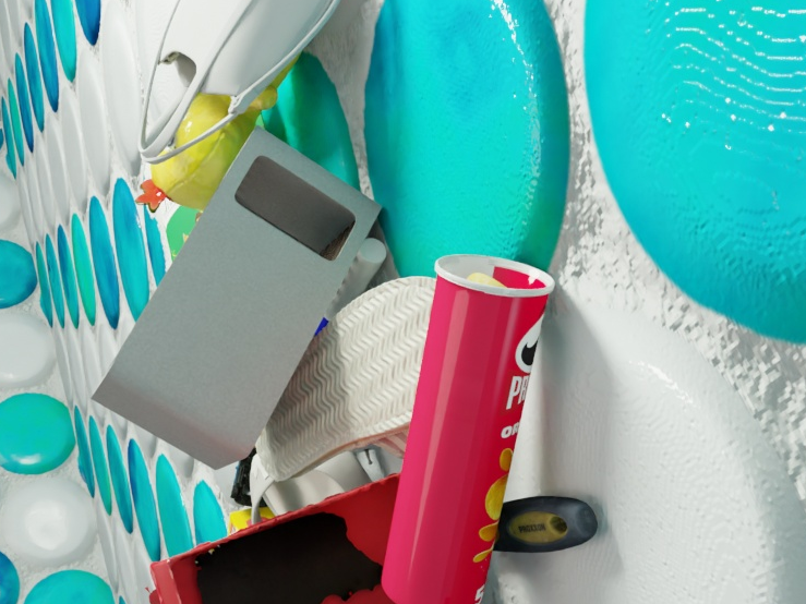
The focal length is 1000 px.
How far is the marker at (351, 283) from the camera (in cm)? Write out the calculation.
Edges: (367, 237), (317, 333)
Real size parallel to the image plane ≈ 9.1 cm
Size in pixels = √((367 - 317)² + (333 - 237)²) = 108 px
Distance = focal length · real size / size in pixels = 1000 · 9.1 / 108 = 84.3 cm
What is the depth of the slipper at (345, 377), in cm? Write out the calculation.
Edges: (432, 278), (271, 478)
Real size parallel to the image plane ≈ 19.6 cm
Size in pixels = √((432 - 271)² + (478 - 278)²) = 257 px
Distance = focal length · real size / size in pixels = 1000 · 19.6 / 257 = 76.3 cm
